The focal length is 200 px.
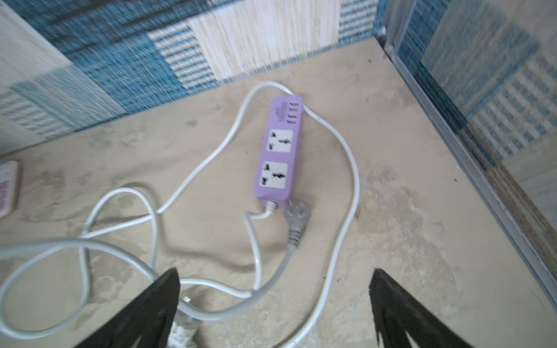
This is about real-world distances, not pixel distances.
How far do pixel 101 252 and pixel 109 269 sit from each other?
0.103 ft

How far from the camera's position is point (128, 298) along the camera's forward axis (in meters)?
0.263

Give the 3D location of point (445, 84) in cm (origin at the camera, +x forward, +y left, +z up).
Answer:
(31.2, -27.2, 13.1)

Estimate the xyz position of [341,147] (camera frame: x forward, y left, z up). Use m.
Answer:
(0.295, -0.099, 0.035)

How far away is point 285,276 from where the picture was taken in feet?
0.790

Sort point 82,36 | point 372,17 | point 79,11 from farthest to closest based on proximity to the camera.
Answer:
point 372,17
point 82,36
point 79,11

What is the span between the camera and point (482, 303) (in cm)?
20.0

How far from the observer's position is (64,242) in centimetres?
30.9

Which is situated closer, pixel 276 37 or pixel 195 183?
pixel 195 183

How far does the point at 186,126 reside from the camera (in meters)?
0.368

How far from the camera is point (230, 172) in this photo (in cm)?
31.2

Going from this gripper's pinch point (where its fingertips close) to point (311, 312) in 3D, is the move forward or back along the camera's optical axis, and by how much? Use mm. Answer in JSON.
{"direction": "forward", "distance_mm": 127}

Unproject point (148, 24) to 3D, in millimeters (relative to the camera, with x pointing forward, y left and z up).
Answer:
(310, 200, 218)

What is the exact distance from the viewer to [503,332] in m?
0.190

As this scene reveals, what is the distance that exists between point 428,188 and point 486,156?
0.368 ft

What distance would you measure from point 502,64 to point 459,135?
104 mm

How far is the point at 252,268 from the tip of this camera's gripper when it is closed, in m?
0.171

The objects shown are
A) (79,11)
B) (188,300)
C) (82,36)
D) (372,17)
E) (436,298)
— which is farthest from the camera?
(372,17)

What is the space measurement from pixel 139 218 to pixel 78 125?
301 millimetres

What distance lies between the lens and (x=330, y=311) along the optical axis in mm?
219

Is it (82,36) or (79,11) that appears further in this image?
(82,36)

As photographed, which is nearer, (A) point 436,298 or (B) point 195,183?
(A) point 436,298

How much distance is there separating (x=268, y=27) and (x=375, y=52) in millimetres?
196

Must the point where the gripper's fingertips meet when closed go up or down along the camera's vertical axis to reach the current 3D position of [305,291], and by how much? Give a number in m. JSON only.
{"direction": "down", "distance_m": 0.081}

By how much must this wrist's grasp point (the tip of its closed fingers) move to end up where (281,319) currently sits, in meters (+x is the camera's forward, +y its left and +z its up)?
(0.129, -0.006, -0.107)

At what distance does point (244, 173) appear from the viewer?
30.7cm

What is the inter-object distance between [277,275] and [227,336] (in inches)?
3.33
